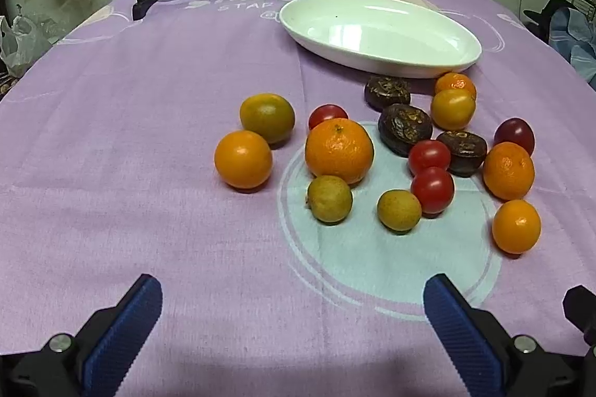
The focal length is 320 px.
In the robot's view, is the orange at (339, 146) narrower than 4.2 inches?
yes
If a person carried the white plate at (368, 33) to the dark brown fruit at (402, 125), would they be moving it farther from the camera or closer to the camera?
closer
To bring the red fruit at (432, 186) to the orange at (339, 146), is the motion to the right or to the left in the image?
left
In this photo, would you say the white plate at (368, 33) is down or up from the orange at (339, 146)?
up
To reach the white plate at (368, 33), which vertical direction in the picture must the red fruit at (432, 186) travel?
up
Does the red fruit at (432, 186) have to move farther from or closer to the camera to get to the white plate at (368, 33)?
farther
